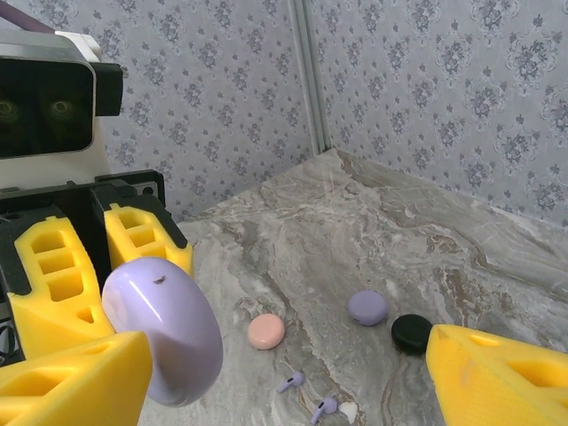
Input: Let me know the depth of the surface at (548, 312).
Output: 40.4 centimeters
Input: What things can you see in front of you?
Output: I can see yellow gripper fingers, a lilac rounded case, pink, lilac and black round objects, two small lilac earbud-like pieces, a small whitish piece, a marbled surface and patterned wallpaper.
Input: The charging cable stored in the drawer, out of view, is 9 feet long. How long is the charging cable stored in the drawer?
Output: 9 feet
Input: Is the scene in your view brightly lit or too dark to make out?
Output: Fairly bright, with soft, even light.
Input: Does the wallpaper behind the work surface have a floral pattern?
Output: Yes, it does.
